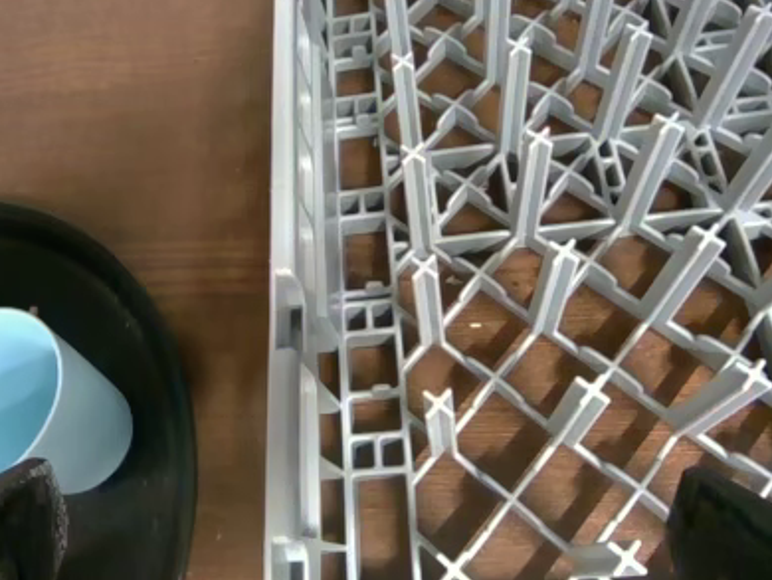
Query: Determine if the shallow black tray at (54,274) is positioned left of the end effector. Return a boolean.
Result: true
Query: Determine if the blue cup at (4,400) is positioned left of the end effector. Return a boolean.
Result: true
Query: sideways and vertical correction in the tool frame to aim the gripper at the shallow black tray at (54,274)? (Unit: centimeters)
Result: The gripper should go 18.5 centimeters left and 9.4 centimeters down.
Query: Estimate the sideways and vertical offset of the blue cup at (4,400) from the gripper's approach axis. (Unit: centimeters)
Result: The sideways and vertical offset from the gripper's axis to the blue cup at (4,400) is 17.3 centimeters left and 11.7 centimeters down.
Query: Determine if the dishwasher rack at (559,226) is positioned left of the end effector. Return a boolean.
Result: false
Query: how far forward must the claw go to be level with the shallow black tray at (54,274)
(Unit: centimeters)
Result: 27.1 centimeters forward.
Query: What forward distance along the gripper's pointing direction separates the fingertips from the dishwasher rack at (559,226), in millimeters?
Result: Around 241 millimeters to go.
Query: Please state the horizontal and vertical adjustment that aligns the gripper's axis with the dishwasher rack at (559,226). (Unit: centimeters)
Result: To center the dishwasher rack at (559,226) on the tool axis, the gripper moves 10.1 centimeters right and 5.1 centimeters down.
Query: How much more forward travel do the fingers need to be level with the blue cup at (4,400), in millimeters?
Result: 178 millimeters from the fingertips.
